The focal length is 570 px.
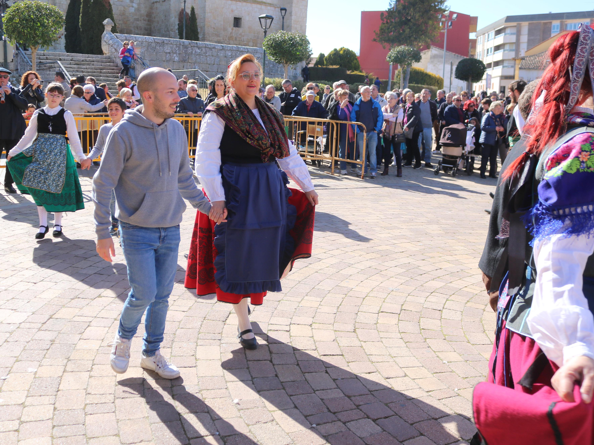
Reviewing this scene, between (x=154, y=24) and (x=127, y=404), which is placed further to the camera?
(x=154, y=24)

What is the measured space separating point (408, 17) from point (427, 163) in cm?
3906

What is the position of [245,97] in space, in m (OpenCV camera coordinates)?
(-0.34, -0.82, 3.74)

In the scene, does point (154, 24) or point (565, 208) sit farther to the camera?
point (154, 24)

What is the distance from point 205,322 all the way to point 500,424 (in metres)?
3.03

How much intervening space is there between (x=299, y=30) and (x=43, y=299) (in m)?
42.8

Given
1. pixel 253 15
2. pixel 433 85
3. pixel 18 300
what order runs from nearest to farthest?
pixel 18 300 < pixel 253 15 < pixel 433 85

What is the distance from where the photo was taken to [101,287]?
16.8 feet

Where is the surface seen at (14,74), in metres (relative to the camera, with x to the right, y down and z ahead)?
(-12.00, -6.30, 24.28)

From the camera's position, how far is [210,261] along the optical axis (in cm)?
386

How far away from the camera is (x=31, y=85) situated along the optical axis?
11111mm

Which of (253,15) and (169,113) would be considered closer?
(169,113)

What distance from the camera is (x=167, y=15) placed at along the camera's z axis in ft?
140

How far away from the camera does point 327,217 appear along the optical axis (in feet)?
27.1

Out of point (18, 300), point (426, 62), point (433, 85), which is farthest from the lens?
point (426, 62)

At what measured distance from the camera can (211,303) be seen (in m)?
4.78

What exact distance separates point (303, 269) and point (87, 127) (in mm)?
7688

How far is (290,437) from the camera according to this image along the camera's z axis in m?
2.91

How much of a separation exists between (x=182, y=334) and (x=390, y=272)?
7.76 ft

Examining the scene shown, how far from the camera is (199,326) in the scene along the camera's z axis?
14.1 feet

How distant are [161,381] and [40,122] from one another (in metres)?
4.46

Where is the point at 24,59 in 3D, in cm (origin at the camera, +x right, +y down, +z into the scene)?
(-1172, -701, 2454)

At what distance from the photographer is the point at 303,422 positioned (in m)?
3.05
